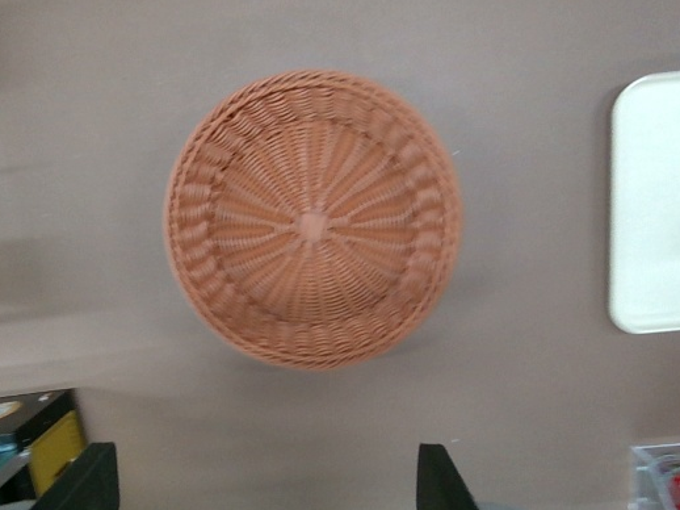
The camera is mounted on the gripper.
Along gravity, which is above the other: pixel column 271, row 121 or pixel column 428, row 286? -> pixel column 428, row 286
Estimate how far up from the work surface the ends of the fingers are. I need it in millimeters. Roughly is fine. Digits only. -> 410
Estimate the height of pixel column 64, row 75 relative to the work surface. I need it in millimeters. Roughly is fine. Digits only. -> 0
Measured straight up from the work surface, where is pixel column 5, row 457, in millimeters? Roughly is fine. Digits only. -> 133
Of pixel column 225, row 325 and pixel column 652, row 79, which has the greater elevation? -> pixel column 225, row 325
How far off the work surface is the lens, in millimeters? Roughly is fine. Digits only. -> 559
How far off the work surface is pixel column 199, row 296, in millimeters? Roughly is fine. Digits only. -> 56
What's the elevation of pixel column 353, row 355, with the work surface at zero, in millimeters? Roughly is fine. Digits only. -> 54
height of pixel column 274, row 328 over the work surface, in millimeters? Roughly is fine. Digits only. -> 25
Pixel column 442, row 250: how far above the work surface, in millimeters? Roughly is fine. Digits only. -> 51
